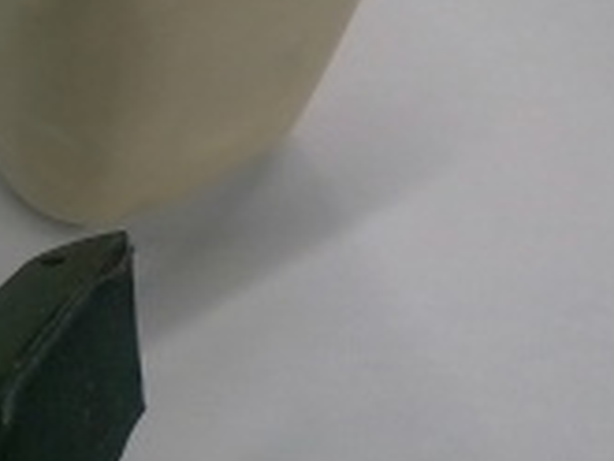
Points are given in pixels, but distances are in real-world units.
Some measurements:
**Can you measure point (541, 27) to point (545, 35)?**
0.3 cm.

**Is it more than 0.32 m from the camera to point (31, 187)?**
No.

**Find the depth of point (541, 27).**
29.4 cm.

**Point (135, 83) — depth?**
14.6 cm.

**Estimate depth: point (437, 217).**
23.4 cm.

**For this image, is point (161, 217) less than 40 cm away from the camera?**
Yes.

